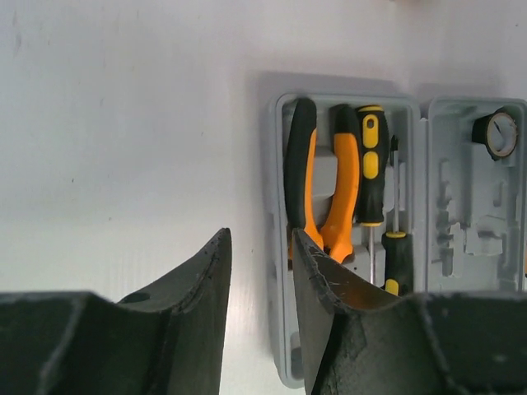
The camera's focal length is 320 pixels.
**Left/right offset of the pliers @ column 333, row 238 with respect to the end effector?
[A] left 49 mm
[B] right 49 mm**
B

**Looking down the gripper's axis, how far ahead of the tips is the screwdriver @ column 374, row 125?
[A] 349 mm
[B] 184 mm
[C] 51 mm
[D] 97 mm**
D

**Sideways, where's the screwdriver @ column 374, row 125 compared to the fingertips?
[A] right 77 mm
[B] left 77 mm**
A

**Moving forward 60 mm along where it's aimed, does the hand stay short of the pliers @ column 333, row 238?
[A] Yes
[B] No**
B

